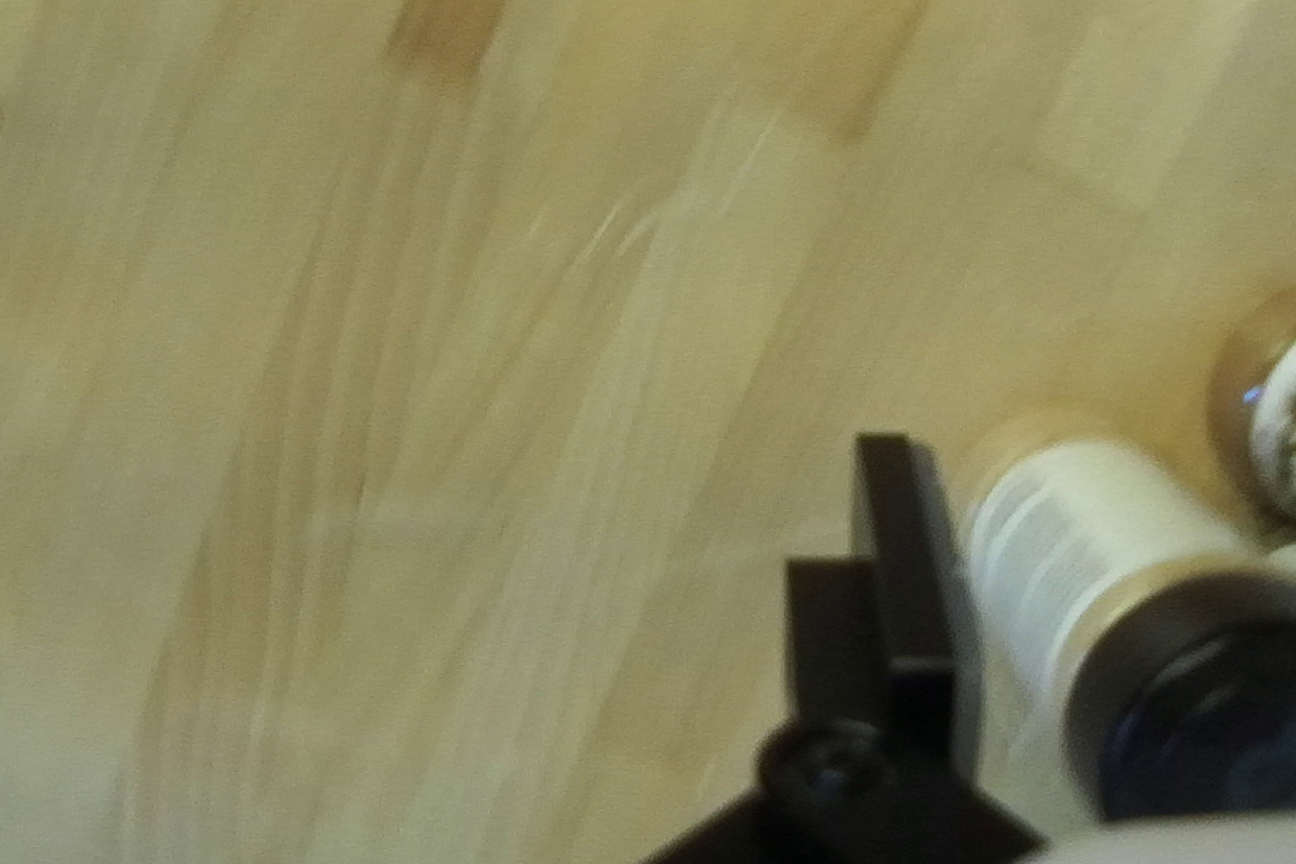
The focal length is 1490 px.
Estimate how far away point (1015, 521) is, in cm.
26.0
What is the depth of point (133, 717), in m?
0.296
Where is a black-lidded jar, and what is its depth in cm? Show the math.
Location: (1214, 693)
Opposite edges: (1042, 711), (1273, 572)
Apparent size = √((1273 − 1042)² + (711 − 572)²) = 270 px
Physical size ≈ 3.8 cm
Distance = focal length × physical size ÷ apparent size = 1490 × 3.8 ÷ 270 = 21.0 cm
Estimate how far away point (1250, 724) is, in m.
0.201
